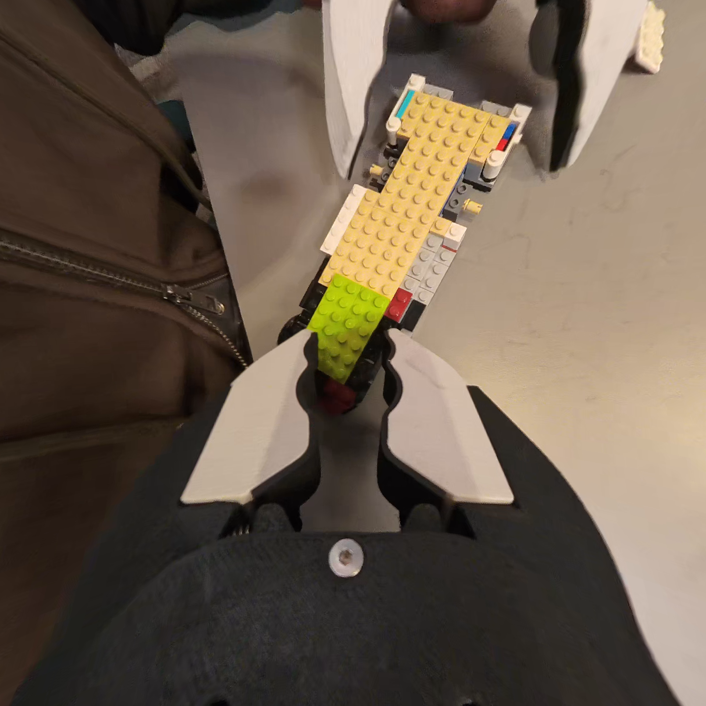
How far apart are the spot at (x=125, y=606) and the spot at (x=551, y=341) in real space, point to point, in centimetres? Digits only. 17.6
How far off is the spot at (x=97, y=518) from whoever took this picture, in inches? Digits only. 4.7
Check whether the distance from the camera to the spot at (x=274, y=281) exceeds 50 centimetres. No
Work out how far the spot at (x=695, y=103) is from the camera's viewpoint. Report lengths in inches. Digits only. 5.8
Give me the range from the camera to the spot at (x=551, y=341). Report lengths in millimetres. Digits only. 149
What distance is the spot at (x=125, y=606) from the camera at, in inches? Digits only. 1.9
